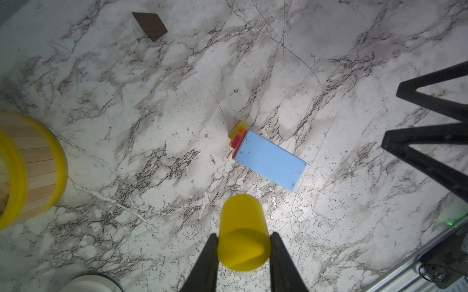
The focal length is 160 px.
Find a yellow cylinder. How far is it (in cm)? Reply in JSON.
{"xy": [240, 215], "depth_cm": 9.6}
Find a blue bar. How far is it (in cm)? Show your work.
Pixel: (271, 159)
Endpoints: (241, 144), (300, 178)
Size in pixels = sqrt((300 - 241)^2 + (178 - 144)^2) = 68 px
Real size: about 6.1 cm
Depth = focal length * real size / size in pixels = 160 * 6.1 / 68 = 14.4 cm
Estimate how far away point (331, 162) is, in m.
0.285
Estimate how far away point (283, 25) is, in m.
0.260
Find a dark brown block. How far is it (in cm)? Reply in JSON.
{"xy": [150, 25], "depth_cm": 23.6}
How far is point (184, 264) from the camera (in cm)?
29.4
